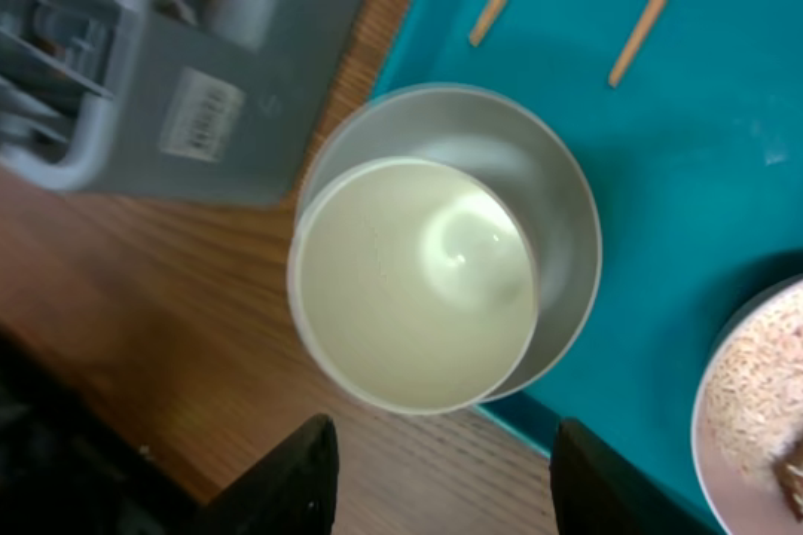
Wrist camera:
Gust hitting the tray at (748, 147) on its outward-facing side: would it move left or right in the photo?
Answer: left
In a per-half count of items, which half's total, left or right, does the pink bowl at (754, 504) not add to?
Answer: left
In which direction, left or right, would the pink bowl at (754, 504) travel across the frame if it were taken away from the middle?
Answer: right
